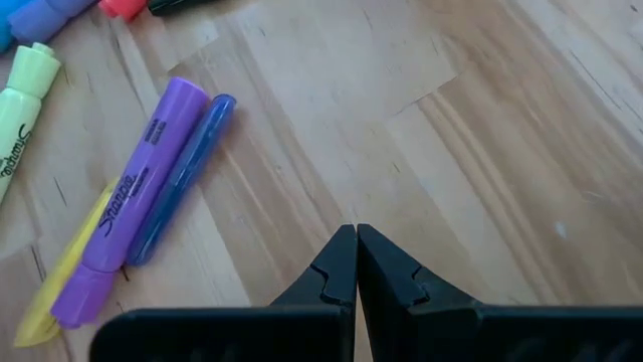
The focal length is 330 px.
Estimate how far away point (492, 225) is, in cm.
12.6
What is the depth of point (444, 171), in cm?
13.3
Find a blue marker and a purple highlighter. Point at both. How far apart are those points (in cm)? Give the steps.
Blue marker: pixel (181, 176), depth ≈ 14.7 cm
Purple highlighter: pixel (127, 221), depth ≈ 14.3 cm
Difference across the image ≈ 3.1 cm
Depth difference = 14.7 − 14.3 = 0.4 cm
Distance = √(difference across the image² + depth difference²) = √(3.1² + 0.4²) = 3.1 cm
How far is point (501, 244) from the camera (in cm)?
12.4
